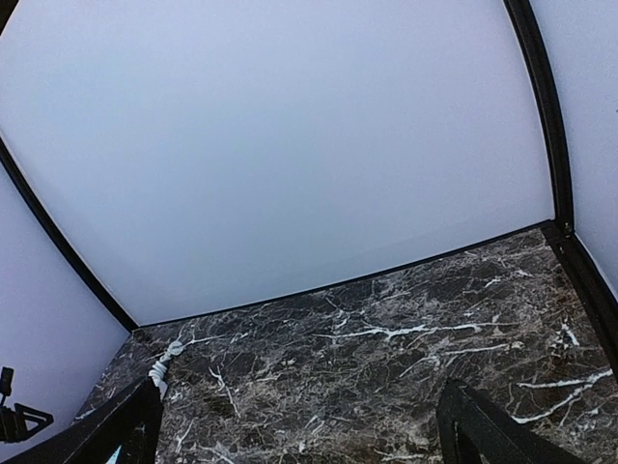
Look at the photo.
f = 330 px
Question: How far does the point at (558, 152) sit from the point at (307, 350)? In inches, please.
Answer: The distance is about 20.5 inches.

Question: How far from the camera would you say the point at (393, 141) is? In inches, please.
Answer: Its depth is about 19.3 inches.

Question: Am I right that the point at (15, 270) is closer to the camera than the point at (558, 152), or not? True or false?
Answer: False

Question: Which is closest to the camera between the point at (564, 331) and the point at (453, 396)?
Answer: That would be the point at (453, 396).

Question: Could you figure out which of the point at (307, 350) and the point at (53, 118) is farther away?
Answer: The point at (53, 118) is the farther one.

